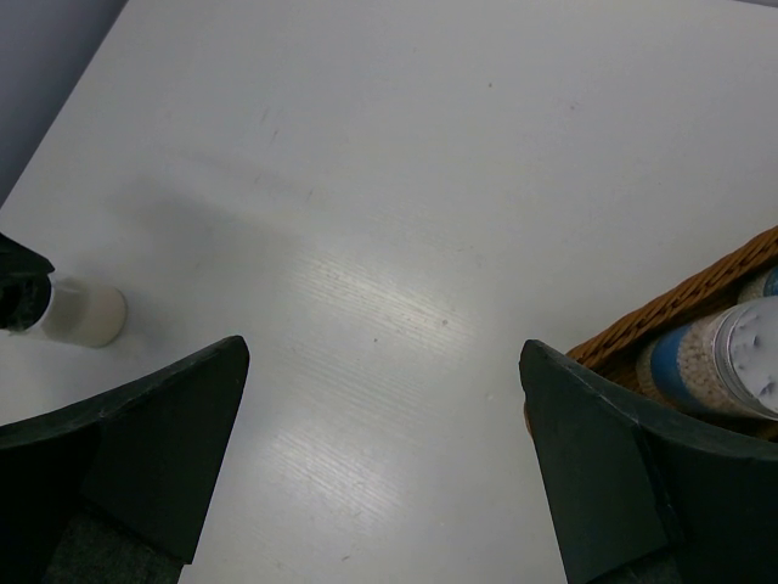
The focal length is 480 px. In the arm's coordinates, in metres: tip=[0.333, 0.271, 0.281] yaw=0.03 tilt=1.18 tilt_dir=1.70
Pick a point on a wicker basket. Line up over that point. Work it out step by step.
Wicker basket: pixel (711, 291)
Spot straight below the gripper: (470, 402)
Gap right in the picture ≈ 0.171 m
Gap up in the picture ≈ 0.066 m
Picture right, in the arm's axes = (cos(yaw), sin(yaw)) = (cos(0.03), sin(0.03)) = (1.000, 0.030)
Picture up, in the arm's axes = (-sin(yaw), cos(yaw)) = (-0.030, 1.000)
Move = gap right × picture right + gap up × picture up = 0.171 × (1.000, 0.030) + 0.066 × (-0.030, 1.000) = (0.169, 0.071) m
New position = tip + move = (0.333, 0.271) + (0.169, 0.071) = (0.502, 0.342) m
Distance to move = √(0.169² + 0.071²) = 0.183 m
Lined up already (within 0.02 m)? 0.183 ≥ 0.02, so no
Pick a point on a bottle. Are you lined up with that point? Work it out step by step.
Bottle: pixel (46, 304)
Spot straight below the gripper: (470, 402)
Gap right in the picture ≈ -0.344 m
Gap up in the picture ≈ 0.079 m
Picture right, in the arm's axes = (cos(yaw), sin(yaw)) = (cos(0.03), sin(0.03)) = (1.000, 0.030)
Picture up, in the arm's axes = (-sin(yaw), cos(yaw)) = (-0.030, 1.000)
Move = gap right × picture right + gap up × picture up = -0.344 × (1.000, 0.030) + 0.079 × (-0.030, 1.000) = (-0.346, 0.069) m
New position = tip + move = (0.333, 0.271) + (-0.346, 0.069) = (-0.013, 0.340) m
Distance to move = √((-0.346)² + 0.069²) = 0.353 m
Lined up (within 0.02 m)? 0.353 ≥ 0.02, so no
